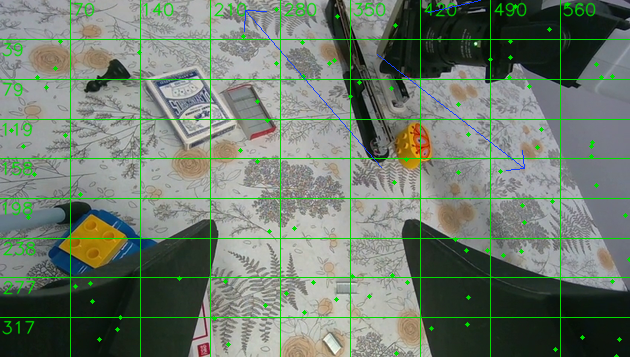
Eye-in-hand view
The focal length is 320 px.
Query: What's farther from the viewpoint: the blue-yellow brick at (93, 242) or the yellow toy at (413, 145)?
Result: yellow toy
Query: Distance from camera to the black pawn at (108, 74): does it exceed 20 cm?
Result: Yes.
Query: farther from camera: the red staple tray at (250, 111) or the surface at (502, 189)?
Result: surface at (502, 189)
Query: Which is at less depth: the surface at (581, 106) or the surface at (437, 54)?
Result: surface at (437, 54)
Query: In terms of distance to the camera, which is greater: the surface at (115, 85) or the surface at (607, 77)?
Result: surface at (115, 85)
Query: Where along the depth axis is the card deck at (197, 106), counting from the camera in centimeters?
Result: 36.6
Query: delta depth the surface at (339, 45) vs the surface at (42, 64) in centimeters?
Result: 17.7
